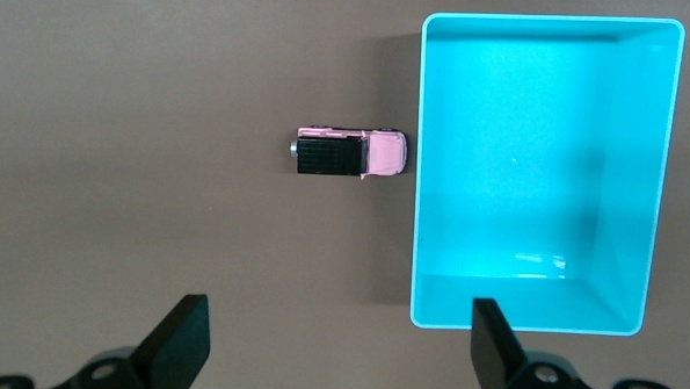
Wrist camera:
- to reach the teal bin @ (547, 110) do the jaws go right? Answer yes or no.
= yes
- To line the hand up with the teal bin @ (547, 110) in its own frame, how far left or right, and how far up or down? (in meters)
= right by 0.20 and up by 0.06
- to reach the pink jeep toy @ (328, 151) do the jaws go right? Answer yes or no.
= no
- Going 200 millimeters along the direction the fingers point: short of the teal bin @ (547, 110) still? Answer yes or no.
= yes
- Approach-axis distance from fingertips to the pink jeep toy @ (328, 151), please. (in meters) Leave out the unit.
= 0.31
